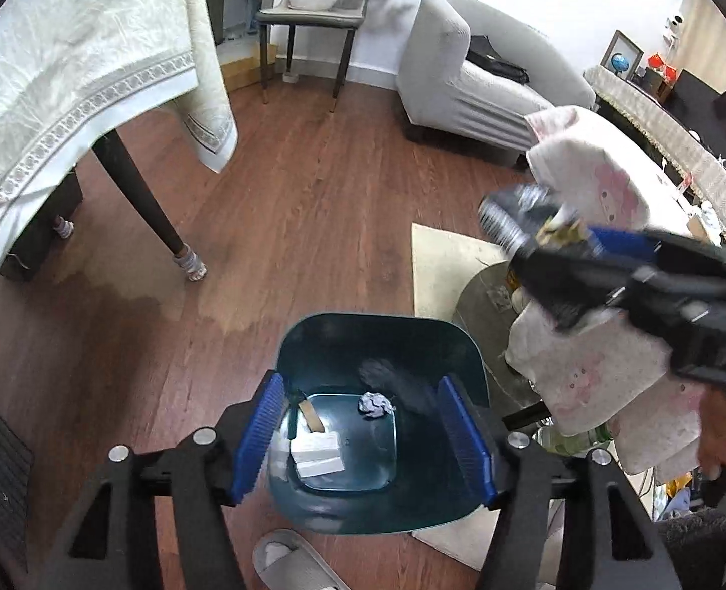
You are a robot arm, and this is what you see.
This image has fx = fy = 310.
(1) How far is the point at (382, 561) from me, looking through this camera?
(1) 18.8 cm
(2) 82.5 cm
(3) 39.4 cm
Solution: 3
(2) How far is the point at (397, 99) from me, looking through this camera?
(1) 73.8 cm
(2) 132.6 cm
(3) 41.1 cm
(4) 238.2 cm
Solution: 2
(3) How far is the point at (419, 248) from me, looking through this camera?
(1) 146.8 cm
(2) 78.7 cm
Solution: 2
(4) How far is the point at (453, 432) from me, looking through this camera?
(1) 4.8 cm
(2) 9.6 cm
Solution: 2
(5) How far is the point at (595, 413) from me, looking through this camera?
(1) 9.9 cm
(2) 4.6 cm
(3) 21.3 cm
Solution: 3
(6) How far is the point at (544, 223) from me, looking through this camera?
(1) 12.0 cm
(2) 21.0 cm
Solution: 1
